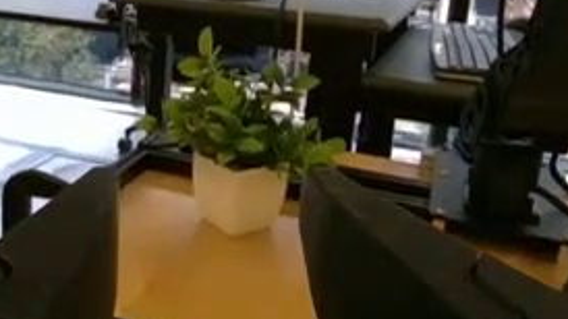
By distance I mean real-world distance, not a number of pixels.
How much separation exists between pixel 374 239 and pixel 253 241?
0.55m

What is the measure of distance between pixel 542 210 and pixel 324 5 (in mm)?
489

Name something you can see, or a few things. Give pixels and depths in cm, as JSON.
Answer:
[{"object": "green potted plant", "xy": [239, 127], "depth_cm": 56.8}]

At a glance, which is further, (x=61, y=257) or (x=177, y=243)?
(x=177, y=243)

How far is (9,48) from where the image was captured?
135.52 inches

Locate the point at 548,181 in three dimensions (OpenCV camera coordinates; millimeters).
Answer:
(261, 19, 748)

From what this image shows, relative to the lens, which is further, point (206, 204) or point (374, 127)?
point (374, 127)

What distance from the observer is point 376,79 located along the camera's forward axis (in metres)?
1.00

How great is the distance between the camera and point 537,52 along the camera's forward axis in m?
0.61

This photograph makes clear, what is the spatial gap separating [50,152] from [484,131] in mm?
2575

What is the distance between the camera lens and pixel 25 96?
139.99 inches

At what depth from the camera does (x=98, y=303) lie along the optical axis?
73mm

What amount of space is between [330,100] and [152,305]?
0.58m

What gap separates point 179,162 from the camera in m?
0.74

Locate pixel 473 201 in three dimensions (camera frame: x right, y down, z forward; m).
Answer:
(0.175, 0.038, 0.692)

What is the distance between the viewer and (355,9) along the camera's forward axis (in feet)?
3.41

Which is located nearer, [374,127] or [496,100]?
[496,100]

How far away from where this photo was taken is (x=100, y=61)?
3.38 metres
